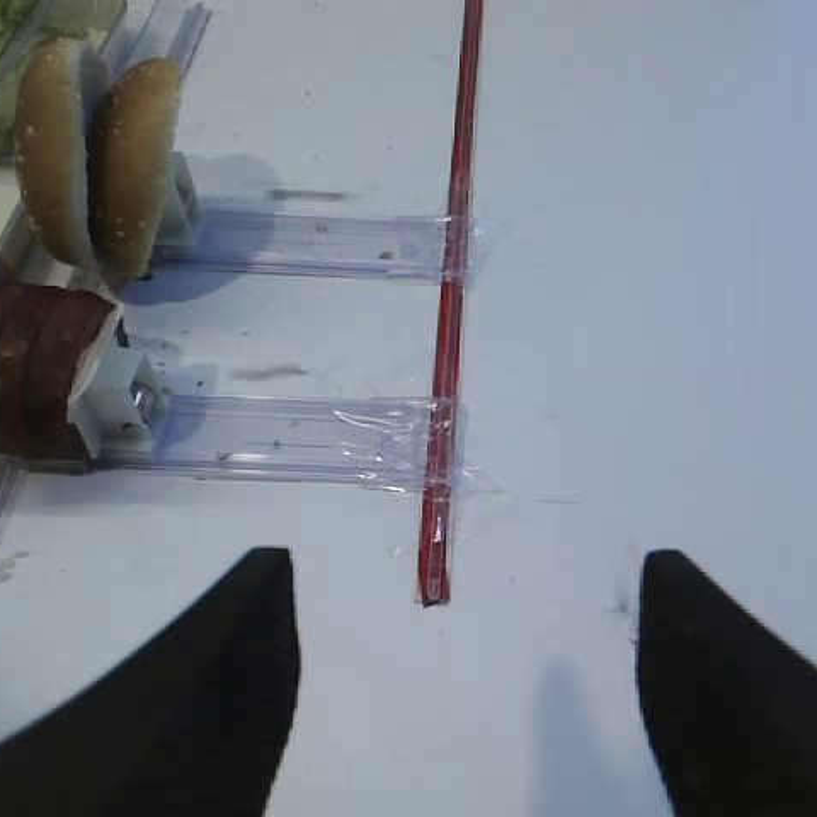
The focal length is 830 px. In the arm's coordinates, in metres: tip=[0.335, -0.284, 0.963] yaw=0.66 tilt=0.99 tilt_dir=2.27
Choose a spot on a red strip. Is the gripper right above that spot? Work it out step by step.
Red strip: at (436, 518)
Spot straight below the gripper: (493, 805)
Error right in the image ≈ -0.020 m
Error up in the image ≈ 0.097 m
Image right, in the arm's axes = (cos(yaw), sin(yaw)) = (cos(0.66), sin(0.66)) = (0.790, 0.613)
Image up, in the arm's axes = (-sin(yaw), cos(yaw)) = (-0.613, 0.790)
Move = error right · image right + error up · image up = -0.020 · (0.790, 0.613) + 0.097 · (-0.613, 0.790) = (-0.075, 0.064) m
New position = tip + move = (0.335, -0.284) + (-0.075, 0.064) = (0.260, -0.220) m
Distance to move = √((-0.075)² + 0.064²) = 0.099 m
Lined up (within 0.02 m)? 0.099 ≥ 0.02, so no
